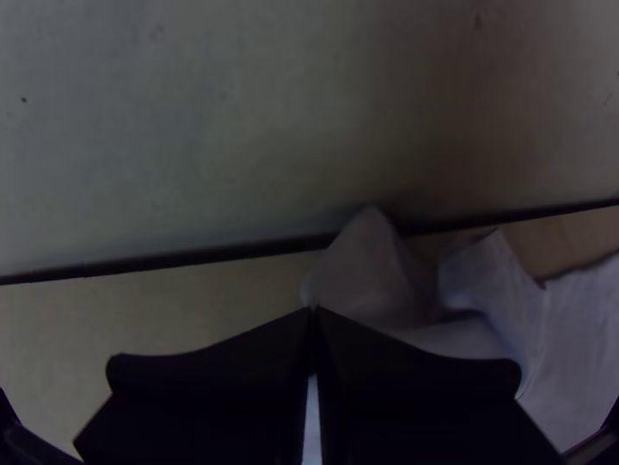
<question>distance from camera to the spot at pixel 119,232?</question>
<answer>Around 0.169 m.</answer>
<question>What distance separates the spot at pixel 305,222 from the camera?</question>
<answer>Around 0.194 m.</answer>
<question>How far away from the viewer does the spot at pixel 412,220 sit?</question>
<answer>Around 0.209 m.</answer>
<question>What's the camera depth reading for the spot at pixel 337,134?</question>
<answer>Around 0.134 m.</answer>
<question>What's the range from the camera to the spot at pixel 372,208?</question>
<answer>Around 0.181 m.</answer>
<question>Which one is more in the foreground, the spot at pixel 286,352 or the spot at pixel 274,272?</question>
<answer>The spot at pixel 286,352.</answer>
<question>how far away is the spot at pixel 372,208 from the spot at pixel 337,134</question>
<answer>Around 0.062 m.</answer>
